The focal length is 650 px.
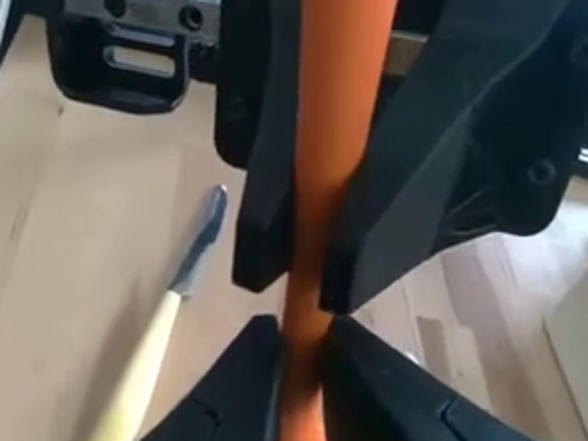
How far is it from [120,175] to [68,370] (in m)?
0.149

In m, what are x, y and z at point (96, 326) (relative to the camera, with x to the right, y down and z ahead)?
(-0.110, 0.059, 0.348)

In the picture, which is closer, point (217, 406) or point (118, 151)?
point (217, 406)

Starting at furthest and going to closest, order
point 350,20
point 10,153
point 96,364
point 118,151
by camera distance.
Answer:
point 118,151 → point 10,153 → point 96,364 → point 350,20

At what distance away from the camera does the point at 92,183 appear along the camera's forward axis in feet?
1.358

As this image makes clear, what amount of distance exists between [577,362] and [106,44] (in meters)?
0.404

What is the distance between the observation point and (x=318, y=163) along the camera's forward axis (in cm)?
8.0

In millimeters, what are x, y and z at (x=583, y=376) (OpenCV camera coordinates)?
(194, 106, 449)

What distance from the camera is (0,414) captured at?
0.297 meters

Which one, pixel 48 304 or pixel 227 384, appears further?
pixel 48 304

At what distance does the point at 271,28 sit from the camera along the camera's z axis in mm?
120

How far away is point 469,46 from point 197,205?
13.56 inches

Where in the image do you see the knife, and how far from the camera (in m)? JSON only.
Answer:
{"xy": [153, 348], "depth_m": 0.342}

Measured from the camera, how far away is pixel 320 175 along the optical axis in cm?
8.2

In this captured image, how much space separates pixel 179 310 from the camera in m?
0.377

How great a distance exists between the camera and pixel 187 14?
0.151 meters

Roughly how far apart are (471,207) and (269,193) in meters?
0.056

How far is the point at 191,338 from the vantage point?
14.48 inches
